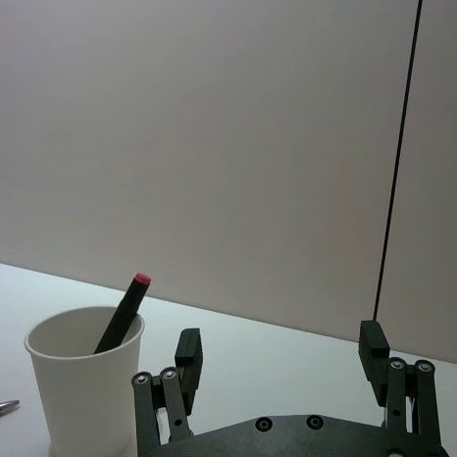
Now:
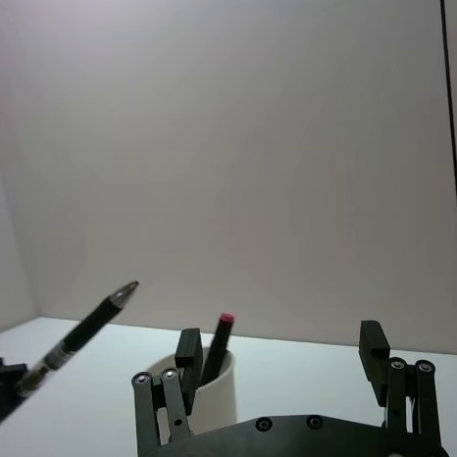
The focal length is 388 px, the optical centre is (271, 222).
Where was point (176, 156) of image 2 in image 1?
[107, 90]
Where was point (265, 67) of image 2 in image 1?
[227, 14]
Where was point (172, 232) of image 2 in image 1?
[88, 175]
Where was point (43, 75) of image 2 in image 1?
out of view
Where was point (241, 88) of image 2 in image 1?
[196, 32]
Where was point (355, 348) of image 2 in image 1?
[265, 324]
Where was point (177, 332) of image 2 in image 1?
[76, 284]
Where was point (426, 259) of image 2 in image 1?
[350, 248]
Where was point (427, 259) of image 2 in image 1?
[351, 249]
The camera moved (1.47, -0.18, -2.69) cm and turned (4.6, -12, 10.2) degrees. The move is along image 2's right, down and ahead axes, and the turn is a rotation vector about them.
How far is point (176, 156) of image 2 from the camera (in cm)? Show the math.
Match in image 1: (107, 90)
Lens distortion: small
With the camera's turn undone = (107, 90) rotated by (-4.6, 12, -10.2) degrees = (182, 153)
Shift in x = 182 - 176 = 6 px, too small to triangulate
Depth by eye ~ 67.2 cm
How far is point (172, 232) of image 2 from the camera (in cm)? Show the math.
Match in image 1: (88, 175)
Lens distortion: small
With the camera's turn undone = (88, 175) rotated by (-4.6, 12, -10.2) degrees = (177, 232)
Shift in x = 177 - 172 = 5 px, too small to triangulate
Depth by eye ~ 71.4 cm
